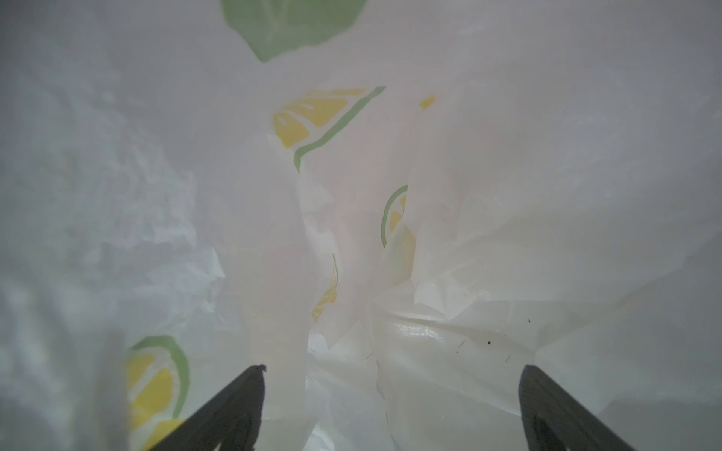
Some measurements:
The distance between the lens and pixel (522, 414) is 4 inches.
Looking through the camera, pixel (605, 254) is about 5 inches away.
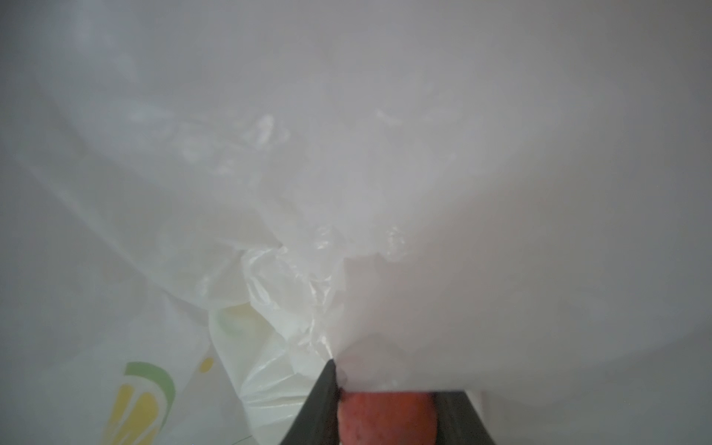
The distance between the lens and pixel (342, 391) is 3 inches.
Looking through the camera, pixel (464, 400) is about 3 inches away.
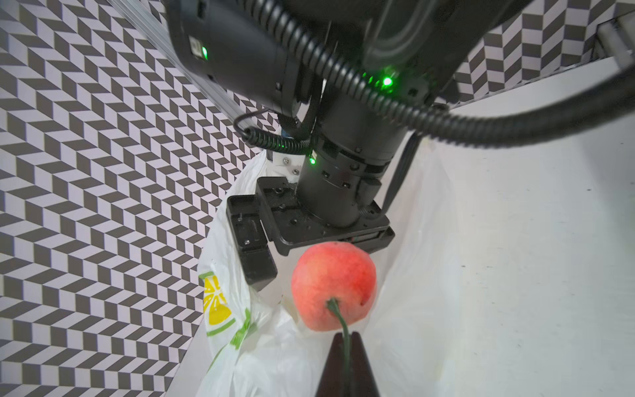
The distance between the lens and pixel (83, 227) is 15 inches.
Looking through the camera, pixel (234, 140) is about 24 inches away.
